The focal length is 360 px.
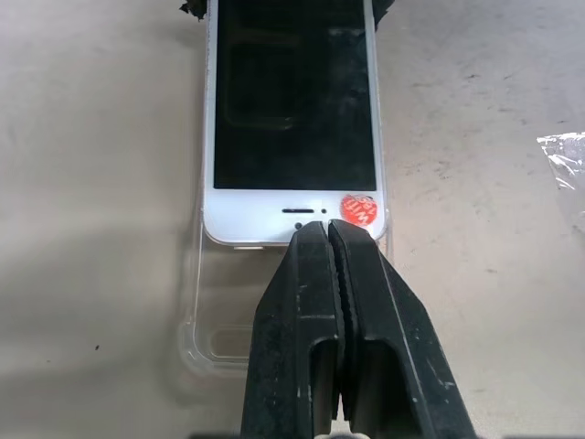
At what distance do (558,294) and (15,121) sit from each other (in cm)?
18.9

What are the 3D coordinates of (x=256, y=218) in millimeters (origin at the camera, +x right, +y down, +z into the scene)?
(-11, 0, 106)

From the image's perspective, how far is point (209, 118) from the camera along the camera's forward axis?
0.11 metres

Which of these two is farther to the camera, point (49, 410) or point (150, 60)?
point (150, 60)

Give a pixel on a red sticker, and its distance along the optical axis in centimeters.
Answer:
(359, 208), 10.9 centimeters

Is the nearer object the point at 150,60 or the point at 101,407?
the point at 101,407

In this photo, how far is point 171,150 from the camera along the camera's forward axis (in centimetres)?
12.2

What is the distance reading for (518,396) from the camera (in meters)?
0.10

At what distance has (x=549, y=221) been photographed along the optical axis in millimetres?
122

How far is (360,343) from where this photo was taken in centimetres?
5.9

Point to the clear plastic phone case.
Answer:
(218, 338)

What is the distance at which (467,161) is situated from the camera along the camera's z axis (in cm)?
12.9

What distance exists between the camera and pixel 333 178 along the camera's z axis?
11.1 centimetres

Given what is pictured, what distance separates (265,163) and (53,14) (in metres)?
0.11

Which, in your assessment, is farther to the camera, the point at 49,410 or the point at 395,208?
the point at 395,208

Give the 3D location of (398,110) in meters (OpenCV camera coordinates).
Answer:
(0.040, -0.041, 0.136)

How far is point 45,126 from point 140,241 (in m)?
0.06

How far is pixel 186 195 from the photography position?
0.12 m

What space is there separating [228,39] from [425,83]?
0.08m
